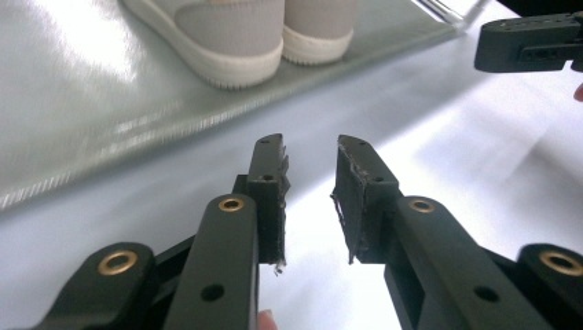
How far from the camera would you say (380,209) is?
3.16 inches

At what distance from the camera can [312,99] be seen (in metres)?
0.202

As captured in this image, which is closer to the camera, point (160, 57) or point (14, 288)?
point (14, 288)

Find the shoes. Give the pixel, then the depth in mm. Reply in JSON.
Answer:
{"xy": [255, 35], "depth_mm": 164}

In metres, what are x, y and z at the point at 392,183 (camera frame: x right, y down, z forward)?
(0.026, 0.005, 0.078)

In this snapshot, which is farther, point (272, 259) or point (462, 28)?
point (462, 28)

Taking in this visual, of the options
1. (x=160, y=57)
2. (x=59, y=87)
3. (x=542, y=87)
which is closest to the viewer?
(x=59, y=87)

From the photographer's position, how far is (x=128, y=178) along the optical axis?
5.59 inches

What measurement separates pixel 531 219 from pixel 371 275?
0.127 m

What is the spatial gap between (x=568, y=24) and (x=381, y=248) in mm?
164

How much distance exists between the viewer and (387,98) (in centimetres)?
22.4

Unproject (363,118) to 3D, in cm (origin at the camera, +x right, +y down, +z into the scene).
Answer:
(4.9, -3.2, 20.5)

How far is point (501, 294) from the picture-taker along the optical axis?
0.049m

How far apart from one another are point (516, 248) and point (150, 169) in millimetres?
211

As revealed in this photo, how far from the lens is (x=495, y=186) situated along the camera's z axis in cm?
20.1

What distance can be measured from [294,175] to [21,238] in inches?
4.80

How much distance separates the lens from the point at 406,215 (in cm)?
7.1

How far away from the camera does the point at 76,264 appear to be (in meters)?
0.118
